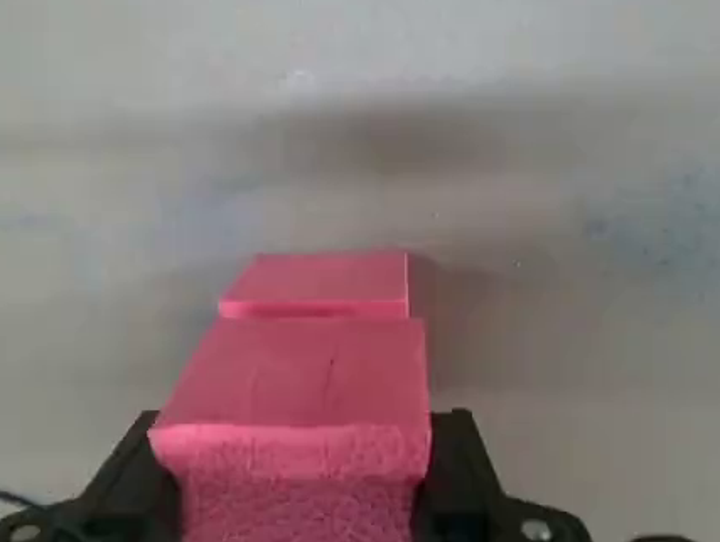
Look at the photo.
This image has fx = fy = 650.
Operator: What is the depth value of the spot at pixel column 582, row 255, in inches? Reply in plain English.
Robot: Seen from the camera, the spot at pixel column 582, row 255 lies at a depth of 10.4 inches.
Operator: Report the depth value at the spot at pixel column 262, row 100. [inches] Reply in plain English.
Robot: Looking through the camera, the spot at pixel column 262, row 100 is about 9.9 inches away.
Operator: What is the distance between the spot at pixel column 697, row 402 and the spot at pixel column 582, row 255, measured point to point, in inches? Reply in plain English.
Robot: The straight-line distance between the spot at pixel column 697, row 402 and the spot at pixel column 582, row 255 is 3.2 inches.
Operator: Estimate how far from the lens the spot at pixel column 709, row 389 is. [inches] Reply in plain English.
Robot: The range from the camera to the spot at pixel column 709, row 389 is 10.9 inches.
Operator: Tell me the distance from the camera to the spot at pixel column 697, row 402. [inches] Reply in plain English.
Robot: In this image, the depth of the spot at pixel column 697, row 402 is roughly 11.0 inches.
